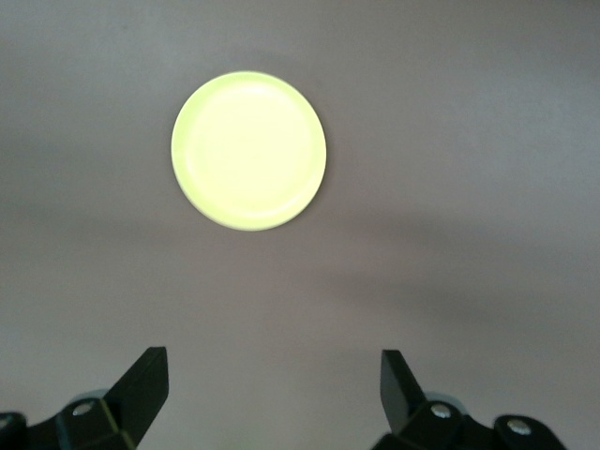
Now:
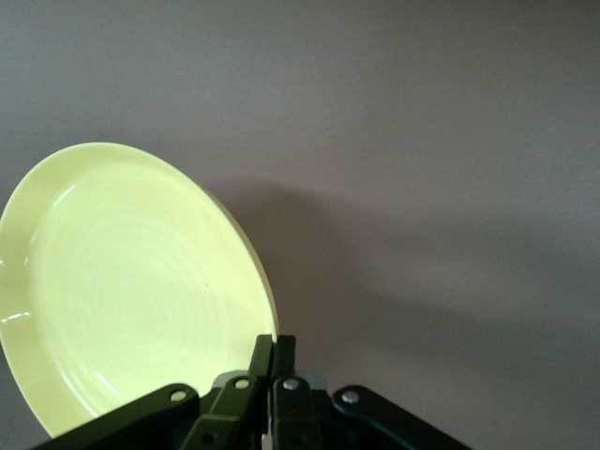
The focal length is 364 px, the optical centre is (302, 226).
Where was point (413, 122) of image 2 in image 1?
[351, 18]
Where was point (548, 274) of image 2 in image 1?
[434, 116]
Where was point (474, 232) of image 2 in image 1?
[390, 91]
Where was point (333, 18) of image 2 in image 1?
out of view
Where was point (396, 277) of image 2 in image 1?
[343, 125]
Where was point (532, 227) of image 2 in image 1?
[423, 86]
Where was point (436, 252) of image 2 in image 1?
[367, 106]
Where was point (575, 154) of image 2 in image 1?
[445, 38]
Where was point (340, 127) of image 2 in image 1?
[304, 21]
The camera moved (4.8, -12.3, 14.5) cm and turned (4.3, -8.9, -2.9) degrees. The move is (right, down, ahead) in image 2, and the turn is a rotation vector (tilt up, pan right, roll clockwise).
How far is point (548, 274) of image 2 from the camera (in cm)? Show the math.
In image 1: (434, 116)
Lens distortion: small
Corrected for the turn = (434, 116) rotated by (-4.3, 8.9, 2.9) degrees = (504, 147)
Shift in y = 147 - 274 = -127 px
Pixels from centre = 147 - 226 = -79 px
Depth = (focal length * move down - pixels from centre * move ahead) / shift = (364 * (-12.3) - (-79) * 14.5) / (-127) = (-4477.2 - (-1145.5)) / (-127) = -3331.7 / (-127) = 26.2 cm
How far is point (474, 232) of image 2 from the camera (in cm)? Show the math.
In image 1: (390, 91)
Lens distortion: small
Corrected for the turn = (390, 91) rotated by (-4.3, 8.9, 2.9) degrees = (456, 121)
Shift in y = 121 - 232 = -111 px
Pixels from centre = 121 - 226 = -105 px
Depth = (focal length * move down - pixels from centre * move ahead) / shift = (364 * (-12.3) - (-105) * 14.5) / (-111) = (-4477.2 - (-1522.5)) / (-111) = -2954.7 / (-111) = 26.6 cm
